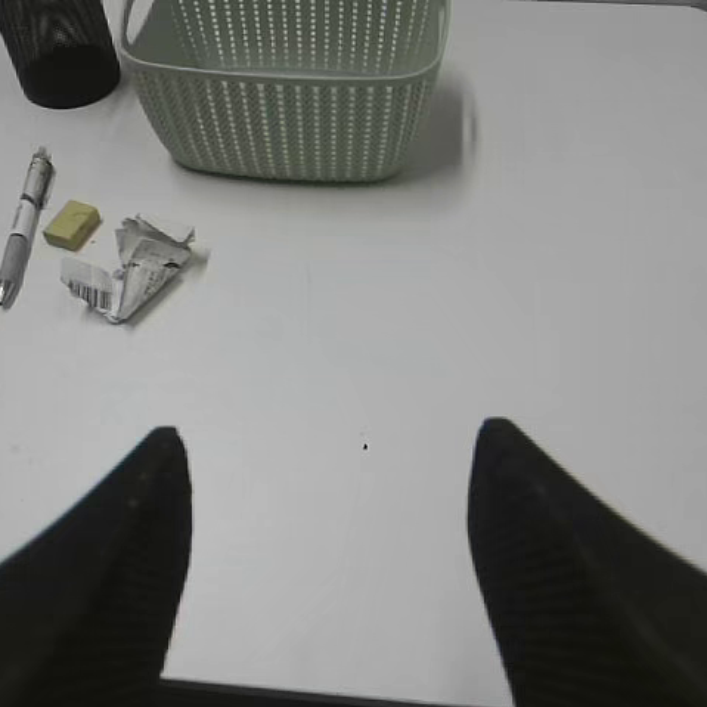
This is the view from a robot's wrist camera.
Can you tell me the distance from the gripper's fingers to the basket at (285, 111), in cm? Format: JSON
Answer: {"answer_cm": 36.3}
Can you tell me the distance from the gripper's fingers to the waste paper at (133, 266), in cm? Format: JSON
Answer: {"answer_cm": 33.9}
